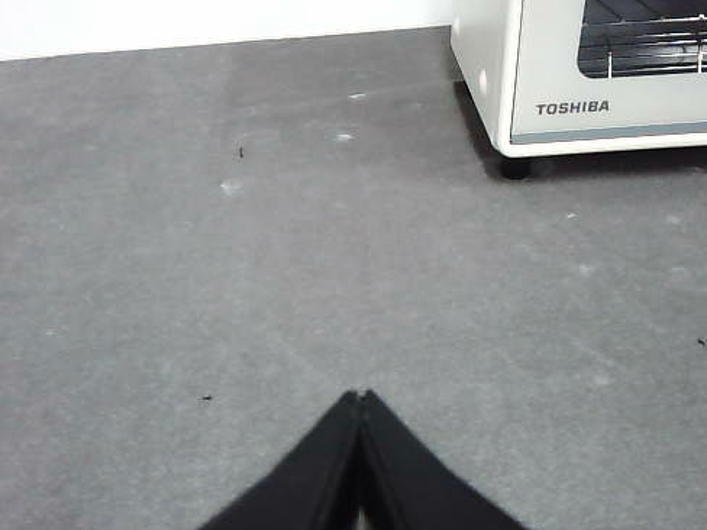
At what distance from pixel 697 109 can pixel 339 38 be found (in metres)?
0.377

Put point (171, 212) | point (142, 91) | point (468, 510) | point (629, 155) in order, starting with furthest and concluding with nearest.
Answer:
point (142, 91) > point (629, 155) > point (171, 212) > point (468, 510)

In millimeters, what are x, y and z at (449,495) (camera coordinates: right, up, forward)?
(13, -31, 88)

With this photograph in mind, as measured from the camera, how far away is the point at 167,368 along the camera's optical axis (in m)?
0.287

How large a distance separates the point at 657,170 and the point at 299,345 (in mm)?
260

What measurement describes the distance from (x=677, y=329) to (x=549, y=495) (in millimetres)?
113

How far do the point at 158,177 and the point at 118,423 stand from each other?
8.41 inches

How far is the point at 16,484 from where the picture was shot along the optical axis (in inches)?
9.50

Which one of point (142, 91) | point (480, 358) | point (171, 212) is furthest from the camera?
point (142, 91)

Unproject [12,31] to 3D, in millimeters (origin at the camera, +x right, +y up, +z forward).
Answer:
(-329, 226, 647)

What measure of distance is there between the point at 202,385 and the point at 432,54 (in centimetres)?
43.2

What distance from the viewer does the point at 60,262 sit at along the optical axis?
0.358 m

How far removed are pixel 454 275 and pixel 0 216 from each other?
27.5 centimetres

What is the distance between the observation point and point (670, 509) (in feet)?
0.719

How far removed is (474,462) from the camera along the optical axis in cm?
23.7

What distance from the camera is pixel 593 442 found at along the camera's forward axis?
24.3cm

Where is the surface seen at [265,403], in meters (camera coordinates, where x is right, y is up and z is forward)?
(-0.036, -0.057, 0.268)

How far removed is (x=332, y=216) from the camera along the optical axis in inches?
15.16

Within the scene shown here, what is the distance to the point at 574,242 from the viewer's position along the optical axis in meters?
0.351

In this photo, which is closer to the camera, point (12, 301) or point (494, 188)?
point (12, 301)

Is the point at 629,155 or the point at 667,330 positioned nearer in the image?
the point at 667,330

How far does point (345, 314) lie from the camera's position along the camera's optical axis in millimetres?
310
